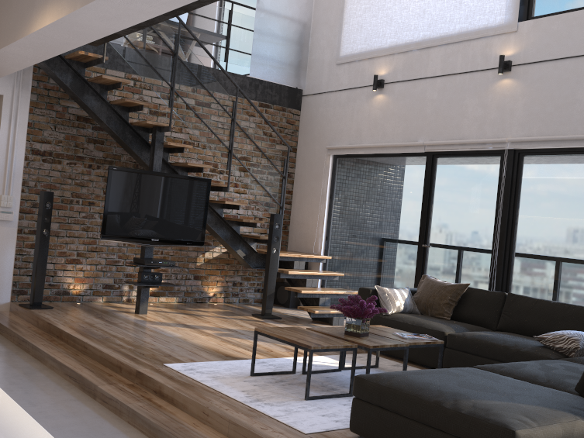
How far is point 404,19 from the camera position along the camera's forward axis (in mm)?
8065

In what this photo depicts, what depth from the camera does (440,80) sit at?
759 cm

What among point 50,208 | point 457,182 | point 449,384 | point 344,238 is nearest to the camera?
point 449,384

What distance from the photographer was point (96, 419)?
4.21 m

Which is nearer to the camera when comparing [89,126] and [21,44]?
[21,44]

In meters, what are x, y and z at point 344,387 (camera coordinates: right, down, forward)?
(0.37, 1.19, 4.90)

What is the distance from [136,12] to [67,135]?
3.98 m

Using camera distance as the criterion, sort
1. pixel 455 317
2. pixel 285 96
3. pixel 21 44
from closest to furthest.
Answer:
pixel 21 44 < pixel 455 317 < pixel 285 96

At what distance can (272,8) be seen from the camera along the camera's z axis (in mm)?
8976

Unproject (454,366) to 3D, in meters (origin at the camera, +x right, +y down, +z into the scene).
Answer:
(1.31, 1.20, 5.67)

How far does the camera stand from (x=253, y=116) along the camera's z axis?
8.96 m

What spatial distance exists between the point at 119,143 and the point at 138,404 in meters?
3.78

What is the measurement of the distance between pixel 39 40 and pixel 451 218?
4588 mm

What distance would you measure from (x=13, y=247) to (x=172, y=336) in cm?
223

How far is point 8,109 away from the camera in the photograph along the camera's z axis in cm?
702

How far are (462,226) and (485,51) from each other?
1816 millimetres

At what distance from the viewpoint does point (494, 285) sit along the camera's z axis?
6.84 meters

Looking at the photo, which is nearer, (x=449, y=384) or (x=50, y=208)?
(x=449, y=384)

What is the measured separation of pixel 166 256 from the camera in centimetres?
828

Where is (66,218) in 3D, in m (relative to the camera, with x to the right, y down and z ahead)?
(-2.49, -0.01, 7.47)

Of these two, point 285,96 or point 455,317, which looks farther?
point 285,96

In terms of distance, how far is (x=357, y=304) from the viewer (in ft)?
16.6

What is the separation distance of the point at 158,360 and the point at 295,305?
13.3ft
